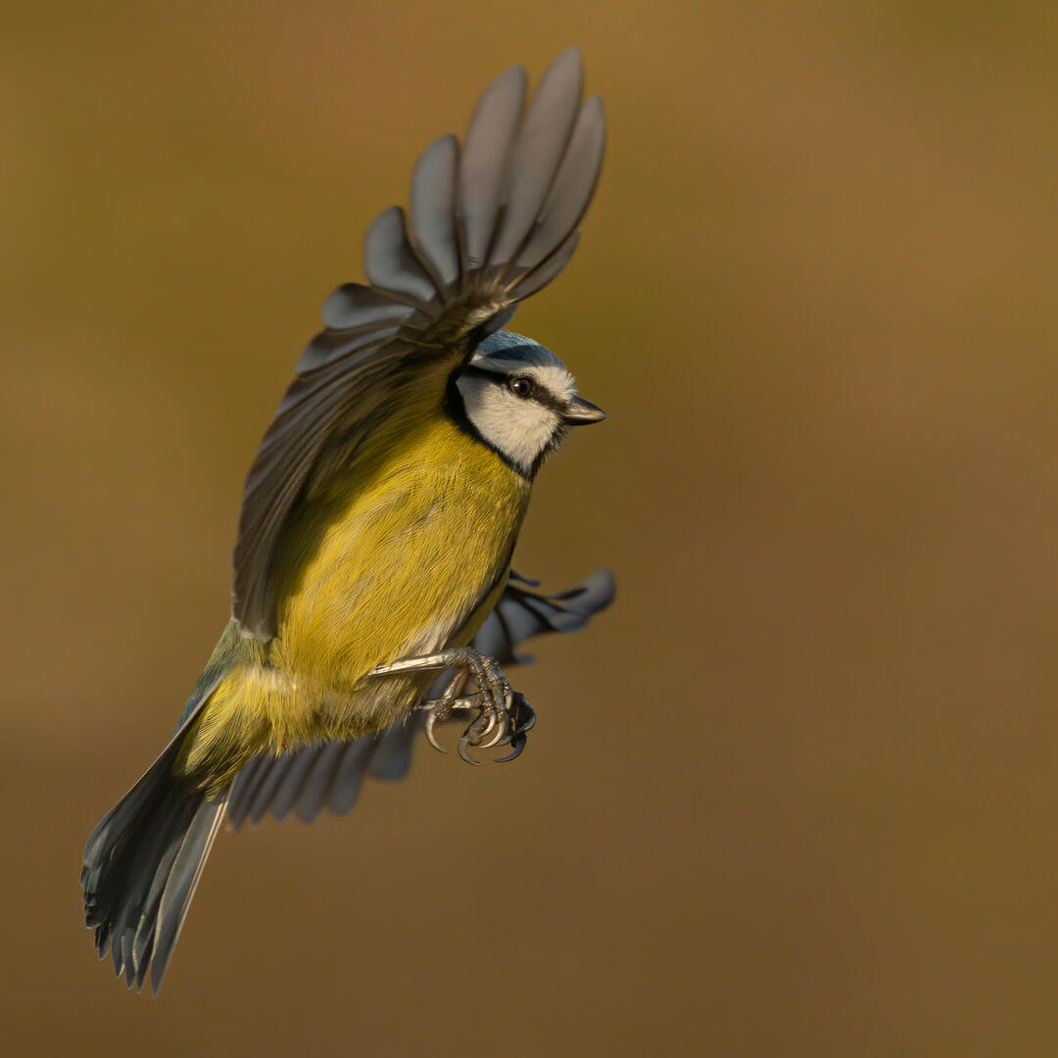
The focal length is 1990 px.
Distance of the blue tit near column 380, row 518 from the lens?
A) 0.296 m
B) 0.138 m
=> A)
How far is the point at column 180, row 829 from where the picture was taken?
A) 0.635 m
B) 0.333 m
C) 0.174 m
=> B)
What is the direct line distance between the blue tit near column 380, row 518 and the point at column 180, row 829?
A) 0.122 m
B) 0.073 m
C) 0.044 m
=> B)
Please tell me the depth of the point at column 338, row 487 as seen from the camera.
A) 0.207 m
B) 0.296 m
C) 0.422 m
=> B)
